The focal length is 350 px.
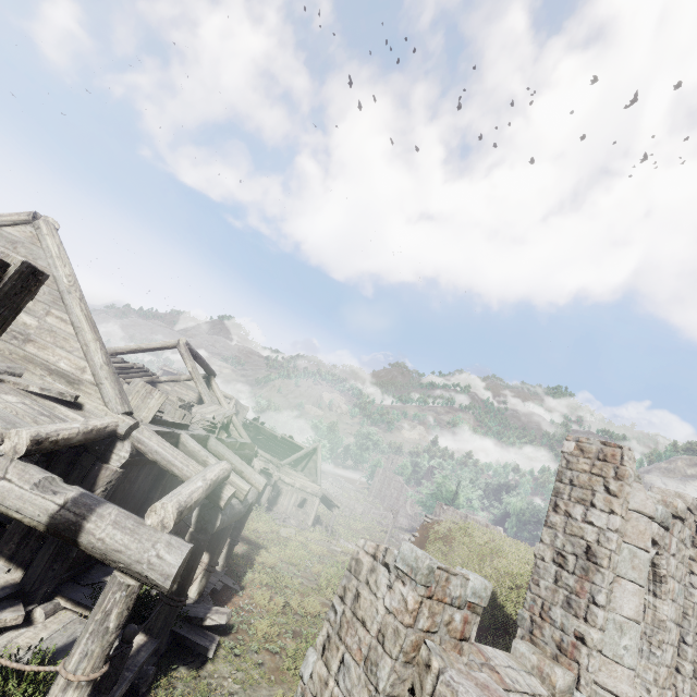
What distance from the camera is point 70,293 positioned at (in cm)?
775

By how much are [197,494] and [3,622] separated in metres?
3.23

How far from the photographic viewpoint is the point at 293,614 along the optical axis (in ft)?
29.6

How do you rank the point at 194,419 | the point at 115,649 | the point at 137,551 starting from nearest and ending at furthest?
1. the point at 137,551
2. the point at 115,649
3. the point at 194,419

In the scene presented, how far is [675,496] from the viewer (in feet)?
32.1

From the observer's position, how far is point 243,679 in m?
6.55

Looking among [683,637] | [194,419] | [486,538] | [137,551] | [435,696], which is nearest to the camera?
[435,696]

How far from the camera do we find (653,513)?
6820 millimetres

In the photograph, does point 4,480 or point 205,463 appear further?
point 205,463

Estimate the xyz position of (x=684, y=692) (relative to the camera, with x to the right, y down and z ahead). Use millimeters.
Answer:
(8036, 8219, 8336)

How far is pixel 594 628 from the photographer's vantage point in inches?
242

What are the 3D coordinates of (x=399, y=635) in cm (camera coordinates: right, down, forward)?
(56, 318, 386)

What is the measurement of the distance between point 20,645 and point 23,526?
1.87 m

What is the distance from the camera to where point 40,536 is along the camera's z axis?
6.22 metres

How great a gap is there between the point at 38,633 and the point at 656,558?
12.7 metres

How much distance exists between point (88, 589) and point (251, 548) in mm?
7556

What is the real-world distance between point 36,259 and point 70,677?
317 inches

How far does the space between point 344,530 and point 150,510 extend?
3431 cm

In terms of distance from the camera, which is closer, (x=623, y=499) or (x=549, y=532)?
(x=623, y=499)

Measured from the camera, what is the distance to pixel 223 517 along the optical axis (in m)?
7.21

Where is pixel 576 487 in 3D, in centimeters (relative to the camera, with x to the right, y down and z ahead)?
(491, 299, 750)

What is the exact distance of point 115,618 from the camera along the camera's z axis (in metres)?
4.29

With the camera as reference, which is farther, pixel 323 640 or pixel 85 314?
pixel 85 314
